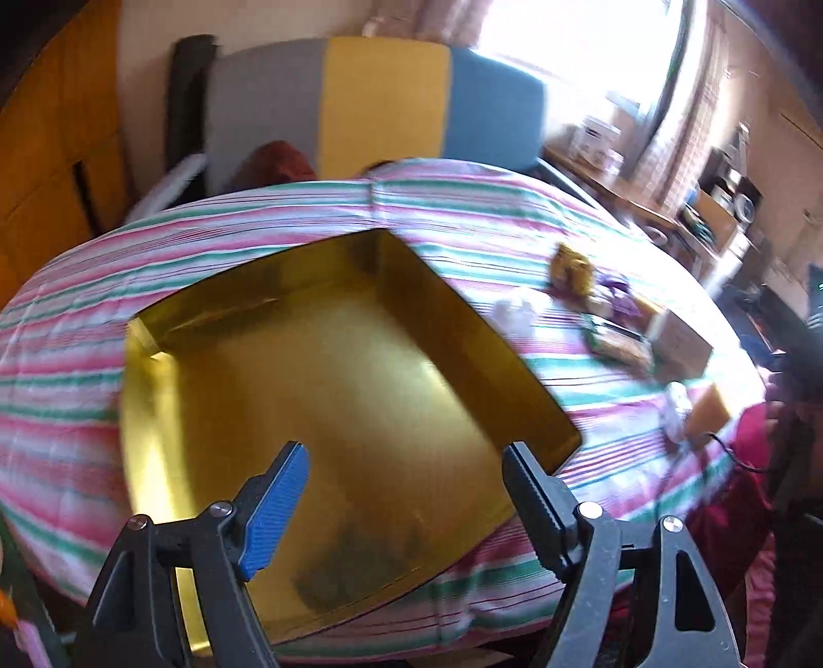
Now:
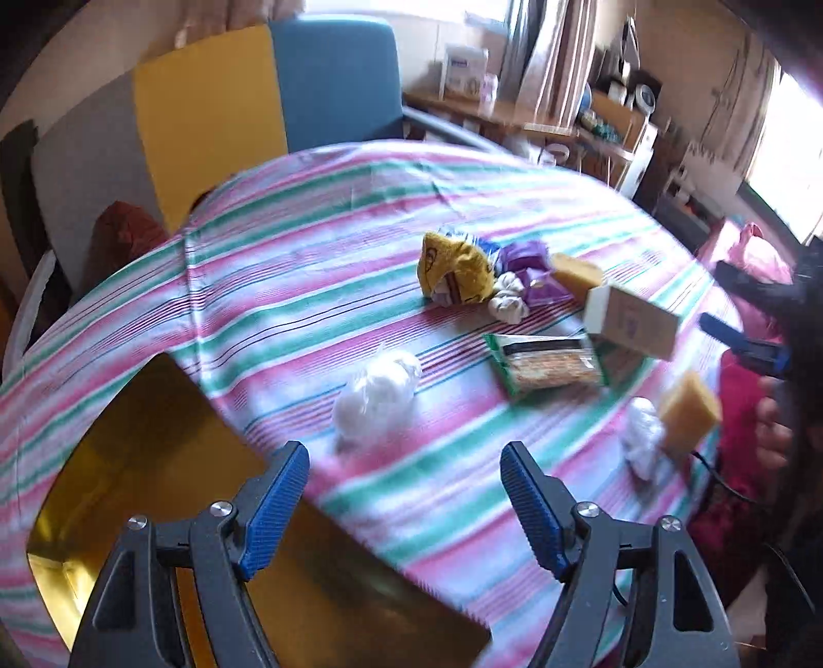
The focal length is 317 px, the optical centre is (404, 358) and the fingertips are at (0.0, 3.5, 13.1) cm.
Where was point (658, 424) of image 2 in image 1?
[688, 409]
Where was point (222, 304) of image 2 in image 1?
[404, 233]
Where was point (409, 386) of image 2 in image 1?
[531, 319]
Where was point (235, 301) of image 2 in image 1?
[416, 234]
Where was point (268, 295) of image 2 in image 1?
[441, 240]
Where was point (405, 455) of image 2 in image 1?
[524, 352]
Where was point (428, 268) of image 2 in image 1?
[555, 260]
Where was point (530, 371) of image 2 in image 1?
[609, 339]
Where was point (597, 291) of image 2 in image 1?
[659, 314]
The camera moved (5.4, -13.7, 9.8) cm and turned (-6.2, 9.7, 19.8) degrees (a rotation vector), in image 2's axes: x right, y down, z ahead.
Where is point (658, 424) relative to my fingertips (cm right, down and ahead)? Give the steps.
Match in image 1: (688, 409)
Lens distortion: too large to triangulate
Depth ≈ 19.9 cm
Right of the camera ≈ 21.4 cm
Down from the camera ≈ 5.6 cm
Offset = (right, down, depth) − fingertips = (21.4, 5.6, 19.9) − (0.0, 3.5, 13.1) = (21.4, 2.1, 6.8) cm
Would the fingertips close on that exact spot? no
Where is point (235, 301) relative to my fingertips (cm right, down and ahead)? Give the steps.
Match in image 1: (416, 234)
Lens distortion: noticeable, but triangulation still works here
Without the rotation = (416, 234) rotated by (6.2, -9.7, -19.8) degrees = (310, 203)
Shift in y = 203 − 301 = -98 px
Pixels from centre = 203 − 358 = -155 px
Depth = (focal length × move down − pixels from centre × move ahead) ÷ shift = (317 × (-13.7) − (-155) × 9.8) ÷ (-98) = (-4342.9 − (-1519)) ÷ (-98) = -2823.9 ÷ (-98) = 28.8 cm
Right of the camera ≈ -17.3 cm
Down from the camera ≈ -5.8 cm
Offset = (right, down, depth) − fingertips = (-17.3, -5.8, 28.8) − (0.0, 3.5, 13.1) = (-17.3, -9.3, 15.7) cm
Would the fingertips close on that exact spot? no
